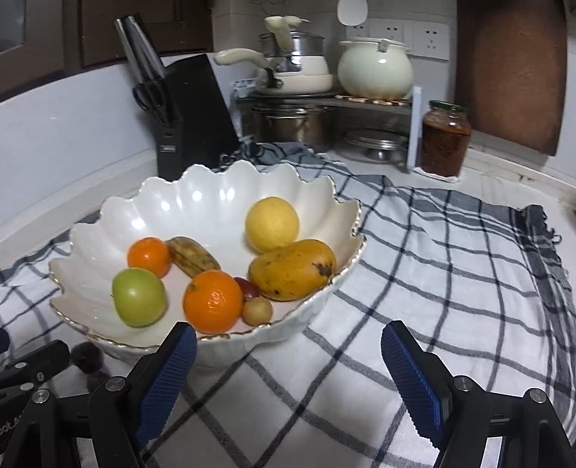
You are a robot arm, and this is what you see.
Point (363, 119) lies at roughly 0.67 metres from the camera.
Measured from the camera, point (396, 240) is 0.32 metres away.
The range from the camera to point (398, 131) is 0.63 metres.
